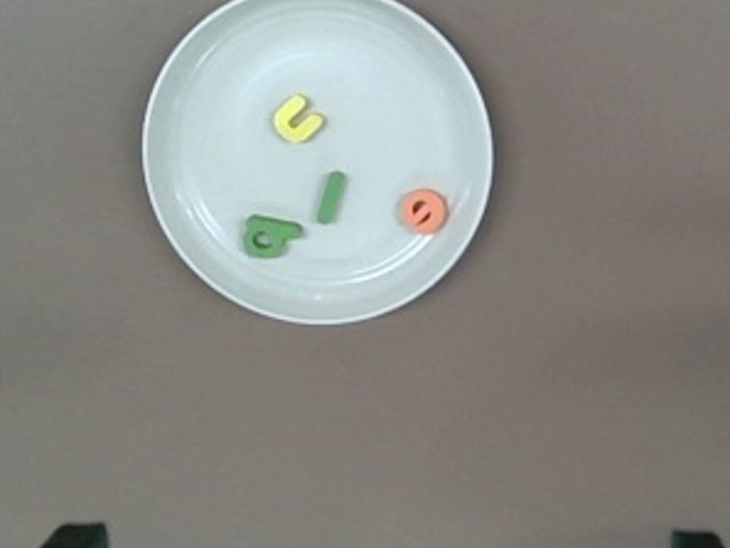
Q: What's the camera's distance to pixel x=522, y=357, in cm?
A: 59.8
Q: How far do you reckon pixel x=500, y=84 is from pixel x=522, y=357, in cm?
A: 17.2
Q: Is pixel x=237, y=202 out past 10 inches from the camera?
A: Yes
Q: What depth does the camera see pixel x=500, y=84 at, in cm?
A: 54.8
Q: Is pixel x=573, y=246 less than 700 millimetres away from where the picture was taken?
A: Yes
